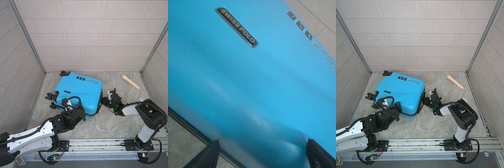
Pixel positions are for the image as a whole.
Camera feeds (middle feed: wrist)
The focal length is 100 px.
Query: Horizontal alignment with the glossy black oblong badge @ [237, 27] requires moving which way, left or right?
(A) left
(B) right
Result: (A)
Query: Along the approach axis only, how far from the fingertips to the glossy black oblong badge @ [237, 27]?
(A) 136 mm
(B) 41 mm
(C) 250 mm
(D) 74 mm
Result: (D)
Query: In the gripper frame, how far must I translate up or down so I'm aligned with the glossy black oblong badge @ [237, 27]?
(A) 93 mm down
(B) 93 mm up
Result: (B)
